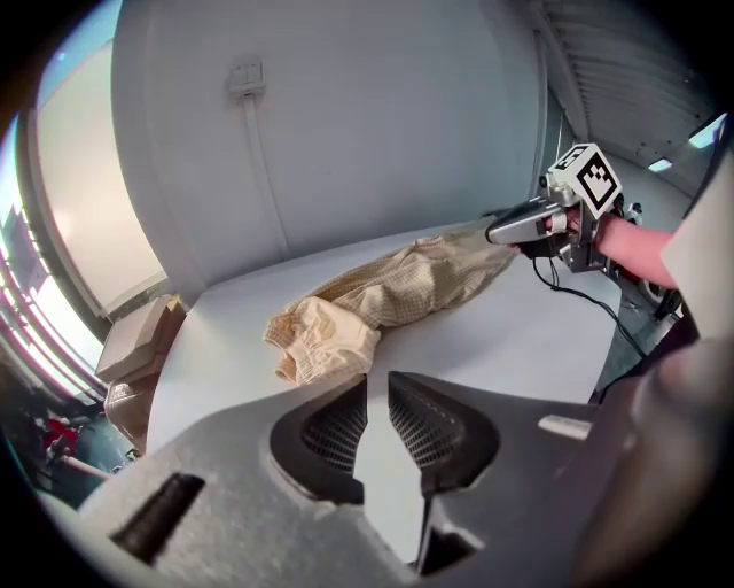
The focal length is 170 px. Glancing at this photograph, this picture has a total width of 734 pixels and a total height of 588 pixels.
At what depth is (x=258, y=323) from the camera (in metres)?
0.290

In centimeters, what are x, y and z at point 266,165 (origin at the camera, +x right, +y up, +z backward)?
(-26.7, 32.4, -34.6)

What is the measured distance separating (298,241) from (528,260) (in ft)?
2.218

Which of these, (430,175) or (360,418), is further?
(430,175)

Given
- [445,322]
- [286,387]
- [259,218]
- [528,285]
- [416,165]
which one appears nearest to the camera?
[286,387]

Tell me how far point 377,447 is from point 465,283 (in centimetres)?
29.9

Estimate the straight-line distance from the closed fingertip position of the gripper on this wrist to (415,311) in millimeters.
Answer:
159

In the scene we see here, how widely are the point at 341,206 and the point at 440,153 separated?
18.16 inches

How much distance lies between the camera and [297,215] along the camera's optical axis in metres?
0.458

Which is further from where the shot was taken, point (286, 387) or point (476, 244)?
point (476, 244)

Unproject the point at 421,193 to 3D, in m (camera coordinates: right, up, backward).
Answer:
(0.197, 0.387, -0.612)

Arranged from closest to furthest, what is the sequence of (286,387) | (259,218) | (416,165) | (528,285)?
(286,387), (528,285), (259,218), (416,165)

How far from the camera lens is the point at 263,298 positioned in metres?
0.350

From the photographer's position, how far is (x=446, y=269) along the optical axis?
0.319 meters

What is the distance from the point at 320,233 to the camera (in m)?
0.522

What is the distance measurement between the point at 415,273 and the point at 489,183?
940mm

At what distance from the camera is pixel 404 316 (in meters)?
0.252

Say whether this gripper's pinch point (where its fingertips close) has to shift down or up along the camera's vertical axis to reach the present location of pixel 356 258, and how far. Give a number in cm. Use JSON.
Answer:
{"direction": "up", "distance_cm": 14.0}

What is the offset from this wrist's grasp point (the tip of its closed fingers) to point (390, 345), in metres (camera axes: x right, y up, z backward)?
(0.019, -0.020, -0.125)

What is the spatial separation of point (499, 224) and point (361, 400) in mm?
259

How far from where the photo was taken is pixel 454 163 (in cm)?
60.1

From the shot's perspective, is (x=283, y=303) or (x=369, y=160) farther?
(x=369, y=160)

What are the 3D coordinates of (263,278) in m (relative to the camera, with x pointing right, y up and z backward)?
(-0.284, 0.036, -0.414)

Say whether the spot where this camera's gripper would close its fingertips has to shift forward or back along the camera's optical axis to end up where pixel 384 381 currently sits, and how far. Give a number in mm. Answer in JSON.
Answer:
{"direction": "forward", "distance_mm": 85}

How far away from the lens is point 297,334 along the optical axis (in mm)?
232

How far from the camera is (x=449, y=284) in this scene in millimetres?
296

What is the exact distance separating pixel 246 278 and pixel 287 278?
14.7cm
